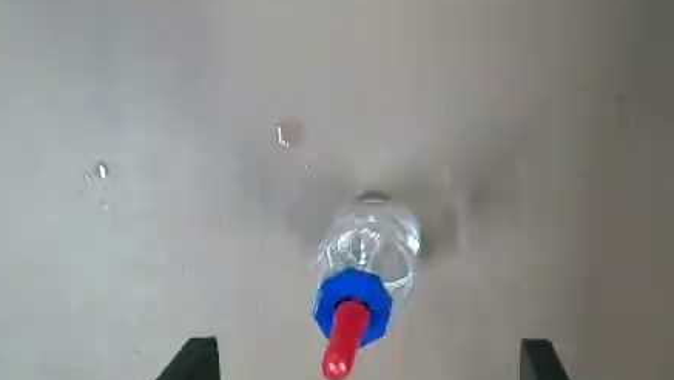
Measured from the fingertips, the dropper bottle at (361, 261) is 133 mm away.
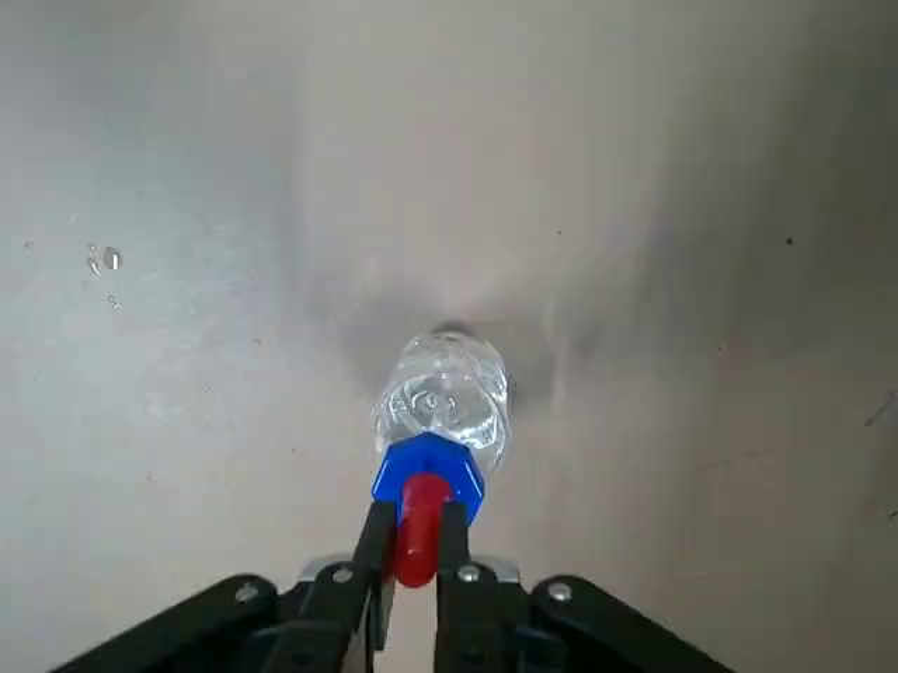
Measured from the fingertips, the blue collar at (430, 461) is 23 mm away.
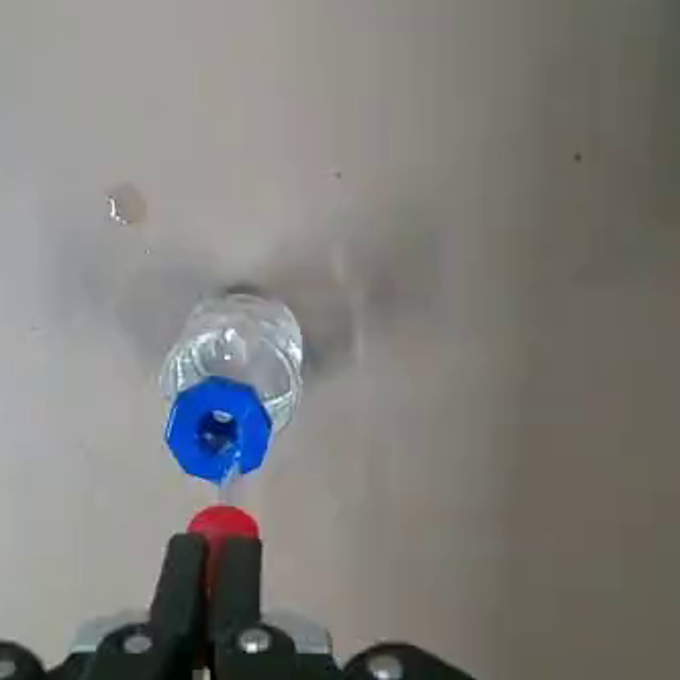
Measured from the fingertips, the red-tipped dropper at (221, 525) is 10 mm away.
